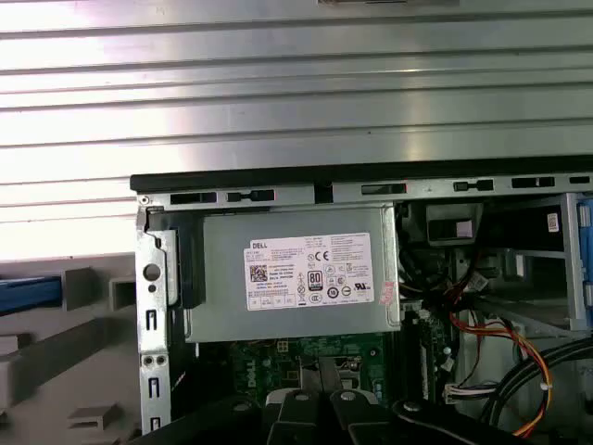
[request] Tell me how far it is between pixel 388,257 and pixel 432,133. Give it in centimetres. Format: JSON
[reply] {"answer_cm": 22.3}
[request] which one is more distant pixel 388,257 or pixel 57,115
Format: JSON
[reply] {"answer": "pixel 57,115"}
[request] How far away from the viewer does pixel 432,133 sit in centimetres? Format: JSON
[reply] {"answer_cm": 39.0}
